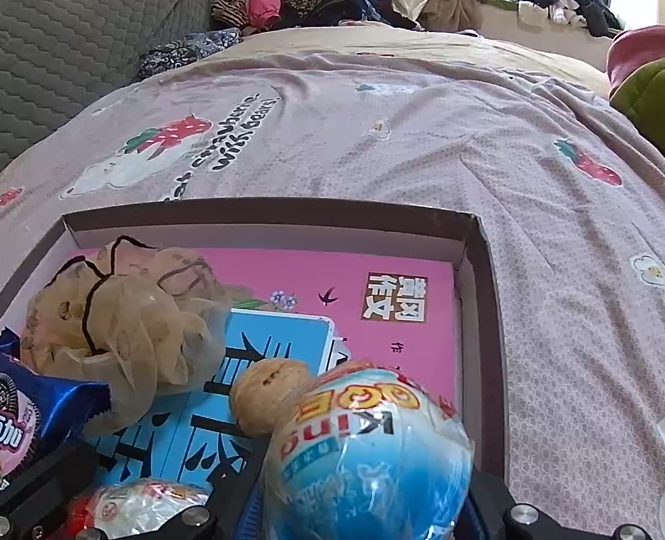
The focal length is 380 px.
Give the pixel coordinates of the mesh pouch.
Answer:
(136, 327)

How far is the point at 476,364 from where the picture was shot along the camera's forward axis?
0.478 feet

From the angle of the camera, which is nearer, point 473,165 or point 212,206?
point 212,206

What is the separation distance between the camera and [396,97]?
41.5cm

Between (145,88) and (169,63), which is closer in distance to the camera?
(145,88)

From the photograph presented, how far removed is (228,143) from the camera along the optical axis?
1.143ft

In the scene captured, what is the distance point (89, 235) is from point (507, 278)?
11.43 inches

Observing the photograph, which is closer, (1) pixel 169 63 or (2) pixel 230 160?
(2) pixel 230 160

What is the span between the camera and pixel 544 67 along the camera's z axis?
0.772 m

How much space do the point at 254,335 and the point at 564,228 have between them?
0.211 metres

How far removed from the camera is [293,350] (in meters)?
0.170

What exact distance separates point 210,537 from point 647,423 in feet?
0.602

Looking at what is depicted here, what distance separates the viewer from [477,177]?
0.908 feet

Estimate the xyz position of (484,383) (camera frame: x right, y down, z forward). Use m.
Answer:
(0.058, 0.042, 0.133)

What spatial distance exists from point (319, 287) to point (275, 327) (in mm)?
32

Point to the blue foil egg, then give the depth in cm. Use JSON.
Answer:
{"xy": [371, 475], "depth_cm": 6.1}

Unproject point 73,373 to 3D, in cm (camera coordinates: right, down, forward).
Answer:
(-10.0, 3.3, 11.6)

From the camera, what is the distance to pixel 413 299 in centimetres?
18.5

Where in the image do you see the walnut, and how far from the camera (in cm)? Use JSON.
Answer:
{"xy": [266, 398], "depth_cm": 12.6}

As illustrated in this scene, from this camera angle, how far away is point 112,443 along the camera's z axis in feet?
0.452
